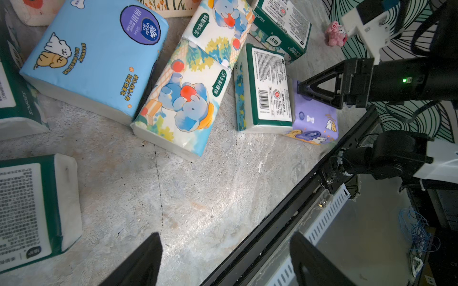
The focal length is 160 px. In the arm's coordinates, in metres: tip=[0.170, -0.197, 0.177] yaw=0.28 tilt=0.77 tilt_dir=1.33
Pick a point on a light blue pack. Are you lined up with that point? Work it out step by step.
Light blue pack: at (89, 63)
Spot straight below the gripper: (178, 200)
Offset right in the image ≈ -0.110 m
Offset up in the image ≈ 0.148 m
Image right, in the arm's axes = (cos(yaw), sin(yaw)) = (cos(0.28), sin(0.28)) = (0.961, 0.276)
Image up, in the arm's axes = (-sin(yaw), cos(yaw)) = (-0.276, 0.961)
Move = offset right × image right + offset up × image up = -0.110 × (0.961, 0.276) + 0.148 × (-0.276, 0.961) = (-0.147, 0.112) m
Goal = tip + move = (0.170, -0.197) + (-0.147, 0.112) = (0.023, -0.085) m
Distance to move = √((-0.147)² + 0.112²) = 0.185 m
Lined up (within 0.02 m)? 0.185 ≥ 0.02, so no
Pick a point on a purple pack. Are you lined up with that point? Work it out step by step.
Purple pack: at (315, 116)
Spot straight below the gripper: (178, 200)
Offset right in the image ≈ 0.261 m
Offset up in the image ≈ 0.148 m
Image right, in the arm's axes = (cos(yaw), sin(yaw)) = (cos(0.28), sin(0.28)) = (0.961, 0.276)
Image up, in the arm's axes = (-sin(yaw), cos(yaw)) = (-0.276, 0.961)
Move = offset right × image right + offset up × image up = 0.261 × (0.961, 0.276) + 0.148 × (-0.276, 0.961) = (0.210, 0.214) m
Goal = tip + move = (0.170, -0.197) + (0.210, 0.214) = (0.380, 0.017) m
Distance to move = √(0.210² + 0.214²) = 0.300 m
Lined up (within 0.02 m)? 0.300 ≥ 0.02, so no
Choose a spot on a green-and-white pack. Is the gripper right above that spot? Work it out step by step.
Green-and-white pack: at (280, 28)
Spot straight below the gripper: (178, 200)
Offset right in the image ≈ 0.179 m
Offset up in the image ≈ 0.313 m
Image right, in the arm's axes = (cos(yaw), sin(yaw)) = (cos(0.28), sin(0.28)) = (0.961, 0.276)
Image up, in the arm's axes = (-sin(yaw), cos(yaw)) = (-0.276, 0.961)
Move = offset right × image right + offset up × image up = 0.179 × (0.961, 0.276) + 0.313 × (-0.276, 0.961) = (0.086, 0.350) m
Goal = tip + move = (0.170, -0.197) + (0.086, 0.350) = (0.256, 0.153) m
Distance to move = √(0.086² + 0.350²) = 0.360 m
Lined up (within 0.02 m)? 0.360 ≥ 0.02, so no
